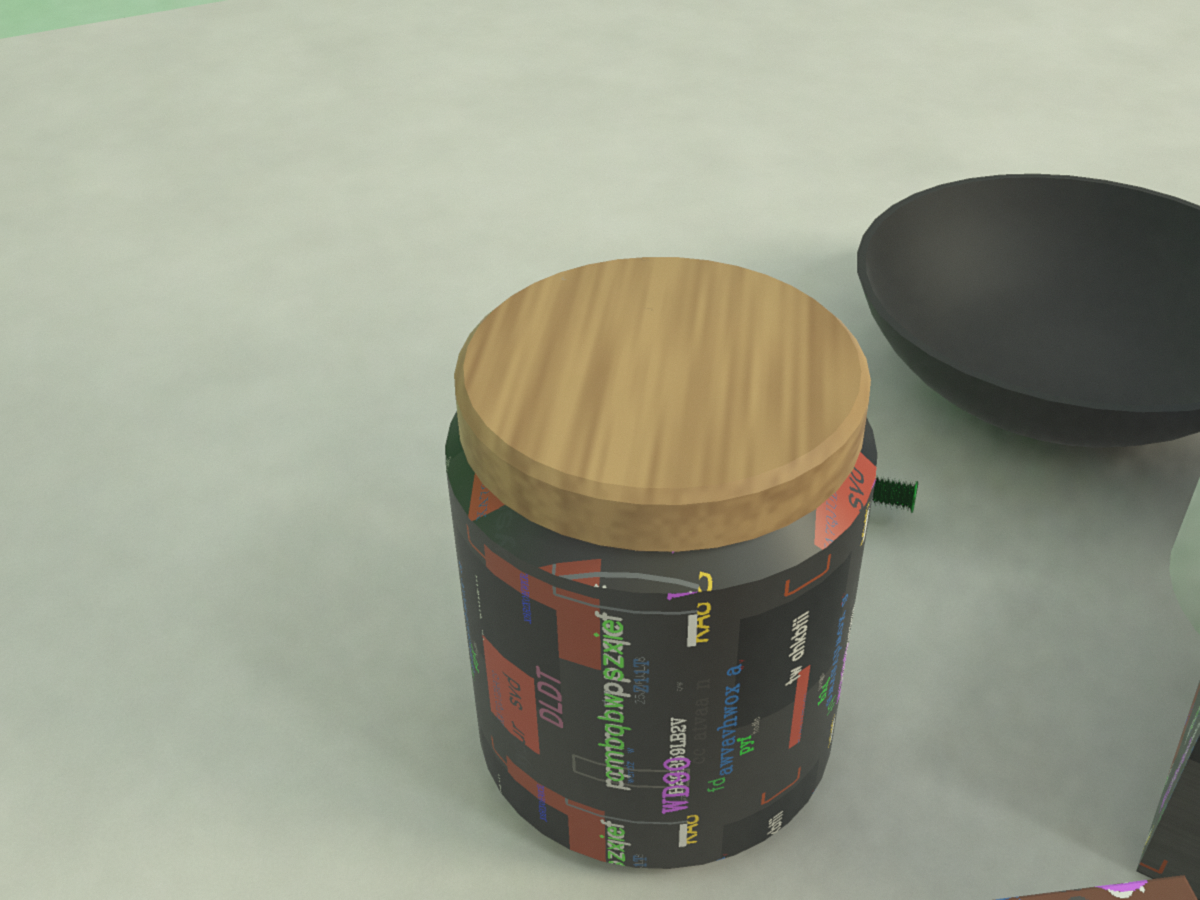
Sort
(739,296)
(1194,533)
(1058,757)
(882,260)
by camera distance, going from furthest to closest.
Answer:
(882,260), (1194,533), (1058,757), (739,296)

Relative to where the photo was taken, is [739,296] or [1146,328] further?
[1146,328]

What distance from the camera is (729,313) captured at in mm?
253

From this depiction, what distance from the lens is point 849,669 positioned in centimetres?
32.7

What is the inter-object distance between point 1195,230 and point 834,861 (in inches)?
10.79

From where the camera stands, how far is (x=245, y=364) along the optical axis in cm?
43.9

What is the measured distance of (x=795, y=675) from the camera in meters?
0.25

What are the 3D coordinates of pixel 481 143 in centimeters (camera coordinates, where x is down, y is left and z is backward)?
(-14.2, 5.5, -57.2)

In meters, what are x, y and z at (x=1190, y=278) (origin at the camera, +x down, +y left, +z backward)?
(-0.060, -0.206, -0.432)

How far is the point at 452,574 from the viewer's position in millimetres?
356

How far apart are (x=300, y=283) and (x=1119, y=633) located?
316 millimetres

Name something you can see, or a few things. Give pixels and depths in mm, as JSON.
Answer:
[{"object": "bowl", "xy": [1045, 304], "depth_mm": 451}]

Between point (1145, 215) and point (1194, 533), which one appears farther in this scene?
point (1145, 215)

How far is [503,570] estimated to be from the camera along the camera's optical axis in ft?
0.77

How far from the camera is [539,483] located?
21.7cm

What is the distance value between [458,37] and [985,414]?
1.362 ft

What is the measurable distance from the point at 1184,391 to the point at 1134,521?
2.58 inches

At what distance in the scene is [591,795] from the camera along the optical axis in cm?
26.3
